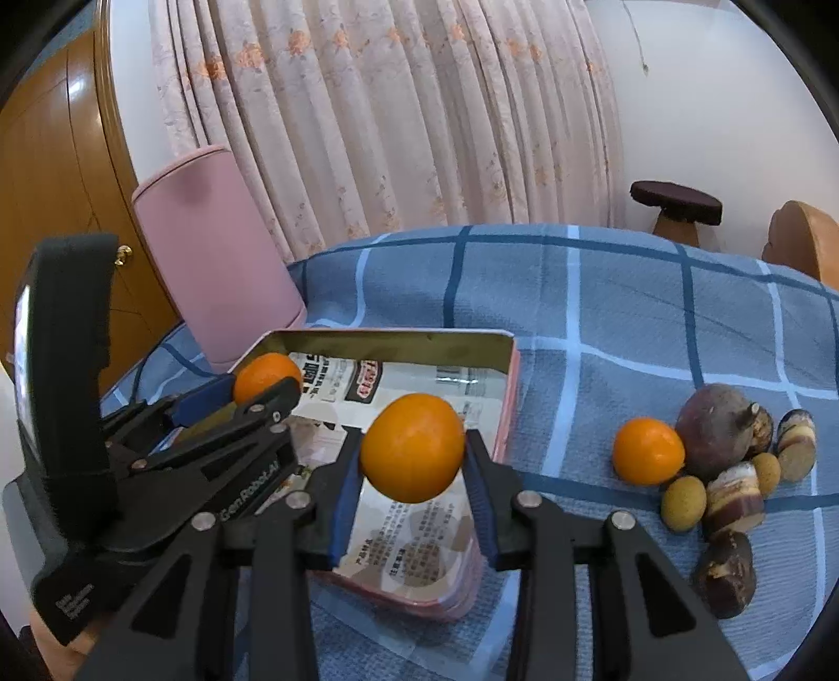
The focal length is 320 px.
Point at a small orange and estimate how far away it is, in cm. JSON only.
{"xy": [412, 448], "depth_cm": 10.0}
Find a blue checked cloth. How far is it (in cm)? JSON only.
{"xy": [622, 322], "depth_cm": 20.9}
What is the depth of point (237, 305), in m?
0.283
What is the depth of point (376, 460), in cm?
10.1
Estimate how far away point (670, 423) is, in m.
0.147
